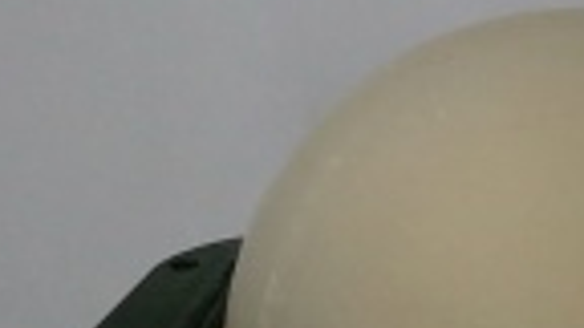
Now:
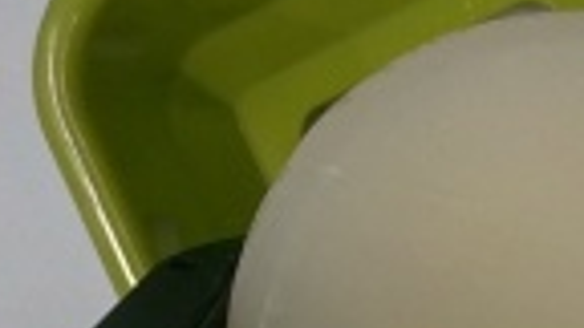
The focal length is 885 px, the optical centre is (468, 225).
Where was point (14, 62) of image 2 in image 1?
out of view
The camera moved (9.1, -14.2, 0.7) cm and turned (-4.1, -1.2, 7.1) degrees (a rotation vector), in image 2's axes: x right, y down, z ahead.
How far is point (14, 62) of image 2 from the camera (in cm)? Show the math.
Match in image 1: out of view, so can't triangulate
Depth ~ 15.0 cm
